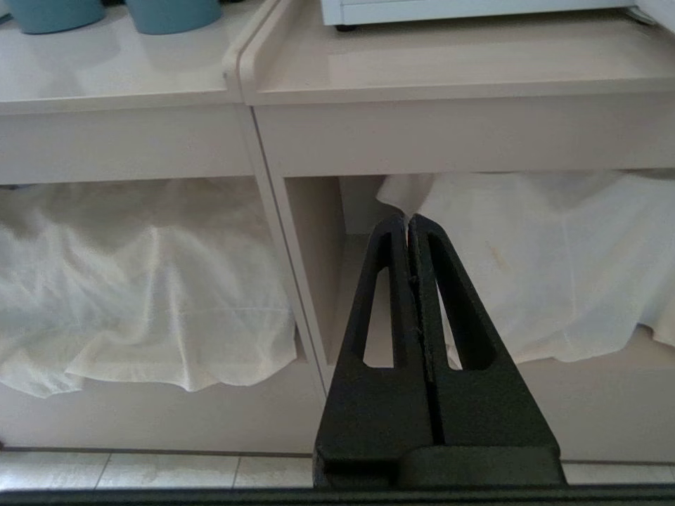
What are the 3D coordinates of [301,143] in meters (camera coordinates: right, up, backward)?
(-0.037, 0.116, -0.485)

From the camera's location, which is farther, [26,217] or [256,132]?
[26,217]

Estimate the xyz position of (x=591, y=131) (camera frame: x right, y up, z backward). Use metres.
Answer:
(0.253, 0.122, -0.436)

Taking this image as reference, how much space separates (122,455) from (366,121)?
1044mm

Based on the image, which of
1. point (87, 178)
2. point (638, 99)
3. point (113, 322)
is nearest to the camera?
point (638, 99)

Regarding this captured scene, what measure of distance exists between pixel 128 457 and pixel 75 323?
42.2cm

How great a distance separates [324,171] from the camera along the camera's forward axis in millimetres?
511

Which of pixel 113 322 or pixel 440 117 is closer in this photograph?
pixel 440 117

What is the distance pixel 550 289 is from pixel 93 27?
770 mm

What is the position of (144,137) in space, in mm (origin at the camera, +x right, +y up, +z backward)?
(-205, 124, -500)

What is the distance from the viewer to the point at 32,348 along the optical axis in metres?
0.875

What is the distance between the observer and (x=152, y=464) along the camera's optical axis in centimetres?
108.9

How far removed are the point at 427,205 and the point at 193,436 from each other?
75.6cm

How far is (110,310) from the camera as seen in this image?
839mm

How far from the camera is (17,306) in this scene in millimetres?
865

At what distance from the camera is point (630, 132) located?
433 mm

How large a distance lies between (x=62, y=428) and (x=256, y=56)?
3.248ft

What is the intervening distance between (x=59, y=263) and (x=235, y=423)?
1.488 feet

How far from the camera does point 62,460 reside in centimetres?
112.0

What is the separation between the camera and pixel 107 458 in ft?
3.649

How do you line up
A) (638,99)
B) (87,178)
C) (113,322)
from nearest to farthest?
(638,99) → (87,178) → (113,322)

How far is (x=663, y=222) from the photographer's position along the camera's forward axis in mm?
603

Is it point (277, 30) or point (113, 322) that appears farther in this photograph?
point (113, 322)
